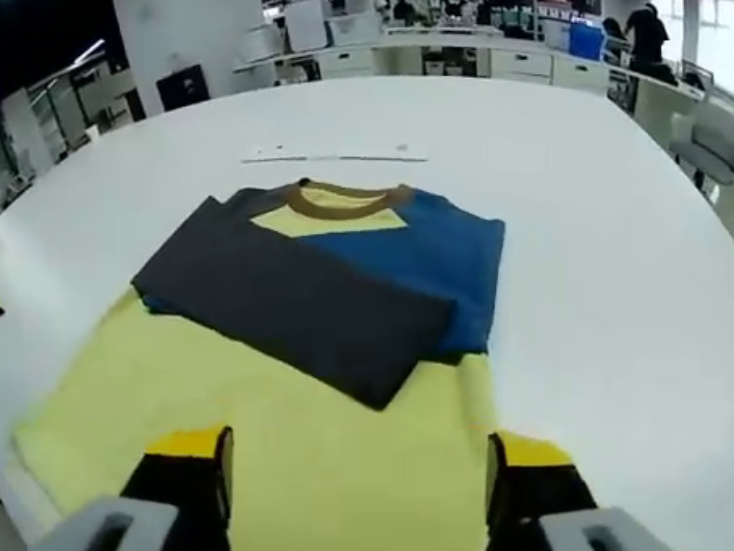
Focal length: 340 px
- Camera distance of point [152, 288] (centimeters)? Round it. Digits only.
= 28
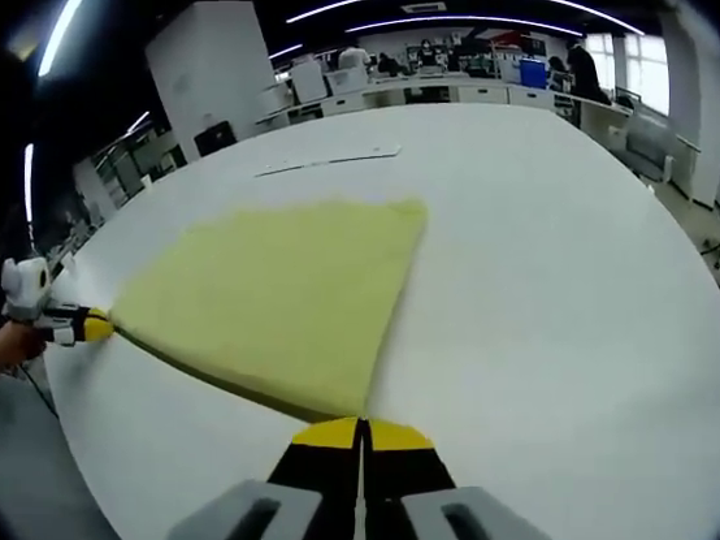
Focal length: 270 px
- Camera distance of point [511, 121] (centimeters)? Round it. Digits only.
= 53
